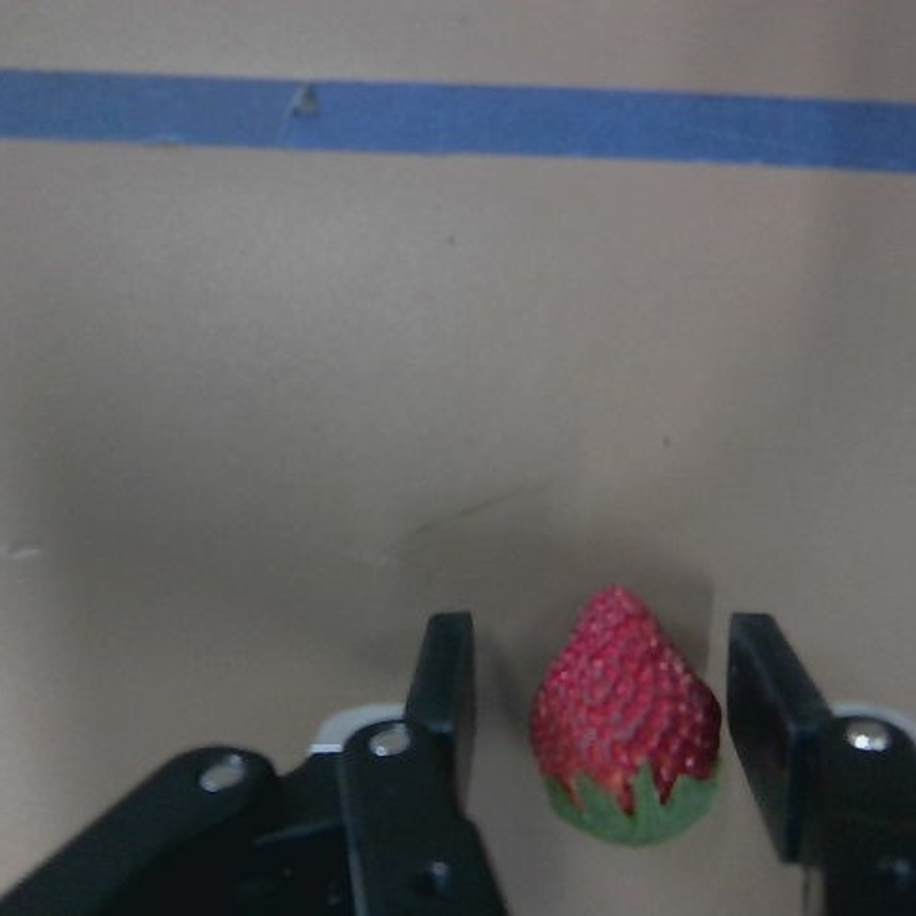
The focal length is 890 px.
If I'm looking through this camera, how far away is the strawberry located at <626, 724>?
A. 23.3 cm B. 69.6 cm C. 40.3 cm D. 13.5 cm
D.
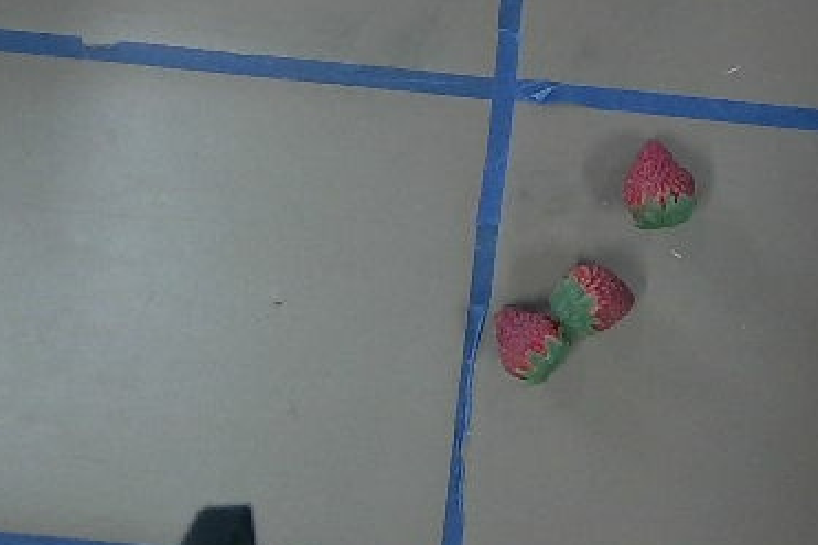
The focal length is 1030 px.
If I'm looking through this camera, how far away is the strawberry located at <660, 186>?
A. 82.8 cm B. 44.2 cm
B.
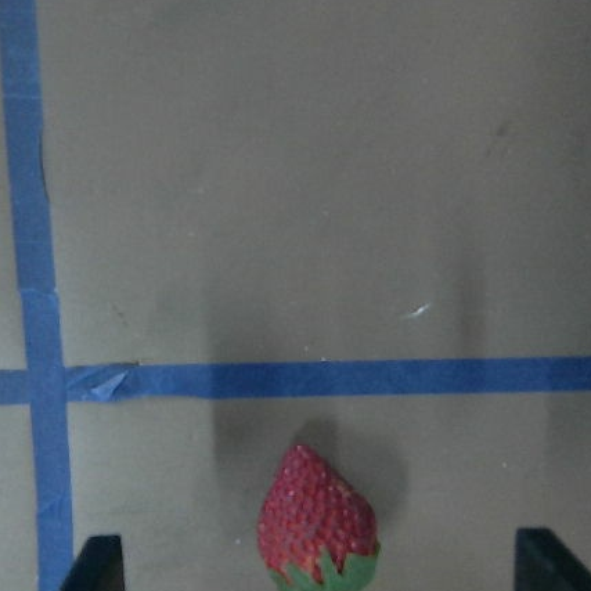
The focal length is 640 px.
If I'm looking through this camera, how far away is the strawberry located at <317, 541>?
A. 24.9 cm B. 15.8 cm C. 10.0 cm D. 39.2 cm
B.
